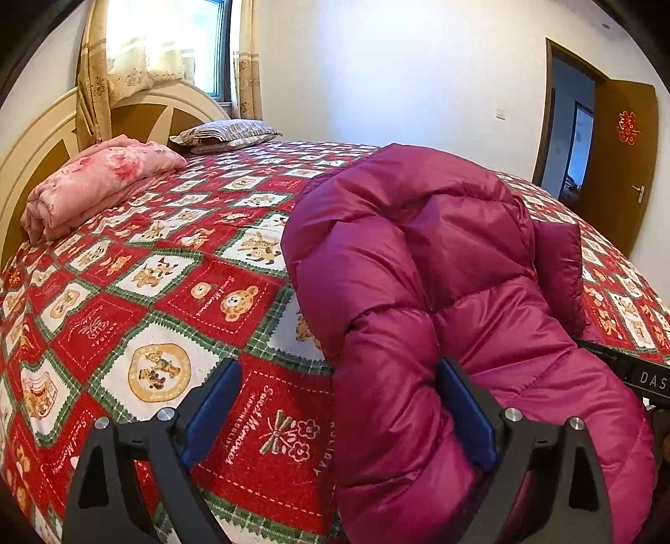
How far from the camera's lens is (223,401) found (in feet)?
0.301

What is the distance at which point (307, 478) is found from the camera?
0.104m

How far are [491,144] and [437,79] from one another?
0.730m

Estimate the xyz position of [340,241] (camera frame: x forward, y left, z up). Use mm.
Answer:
(124, -1, 23)

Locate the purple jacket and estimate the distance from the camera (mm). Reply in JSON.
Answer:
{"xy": [419, 260], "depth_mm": 123}

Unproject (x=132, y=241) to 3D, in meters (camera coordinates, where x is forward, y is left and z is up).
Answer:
(0.286, 0.301, 0.069)

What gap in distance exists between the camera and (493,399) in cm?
7.3

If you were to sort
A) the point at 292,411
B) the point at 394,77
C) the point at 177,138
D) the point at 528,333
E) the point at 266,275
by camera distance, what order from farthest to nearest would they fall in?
the point at 394,77 > the point at 177,138 > the point at 266,275 > the point at 292,411 > the point at 528,333

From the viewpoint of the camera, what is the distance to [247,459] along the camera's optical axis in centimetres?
10.8

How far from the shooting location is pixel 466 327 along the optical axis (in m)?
0.111

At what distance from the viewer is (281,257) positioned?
26.6cm

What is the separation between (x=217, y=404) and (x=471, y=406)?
94 mm

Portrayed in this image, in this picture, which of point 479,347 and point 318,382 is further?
point 318,382

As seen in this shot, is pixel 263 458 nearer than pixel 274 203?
Yes

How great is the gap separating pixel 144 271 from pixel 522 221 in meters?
0.352

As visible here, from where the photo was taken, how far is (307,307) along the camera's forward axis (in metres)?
0.127

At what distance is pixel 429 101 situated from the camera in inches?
63.95

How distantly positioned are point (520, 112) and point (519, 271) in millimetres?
2485
